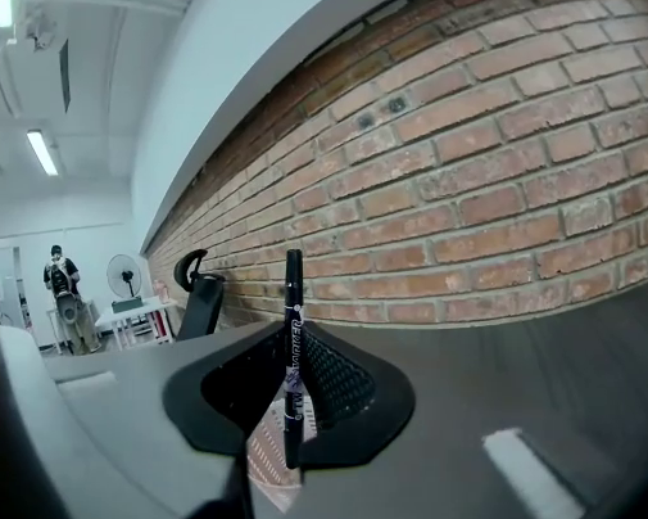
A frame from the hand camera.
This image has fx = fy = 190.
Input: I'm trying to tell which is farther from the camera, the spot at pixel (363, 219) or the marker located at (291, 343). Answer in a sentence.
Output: Between the spot at pixel (363, 219) and the marker located at (291, 343), the one lying at greater depth is the spot at pixel (363, 219).
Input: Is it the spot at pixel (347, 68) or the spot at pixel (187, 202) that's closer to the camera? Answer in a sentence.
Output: Depth-wise, of the spot at pixel (347, 68) and the spot at pixel (187, 202), the nearer is the spot at pixel (347, 68).
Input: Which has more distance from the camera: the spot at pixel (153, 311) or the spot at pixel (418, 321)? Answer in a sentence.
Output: Comparing how far the spot at pixel (418, 321) and the spot at pixel (153, 311) are from the camera, the farther is the spot at pixel (153, 311).
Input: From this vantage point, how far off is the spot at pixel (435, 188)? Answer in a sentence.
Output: Measured from the camera, the spot at pixel (435, 188) is 31.4 cm away.
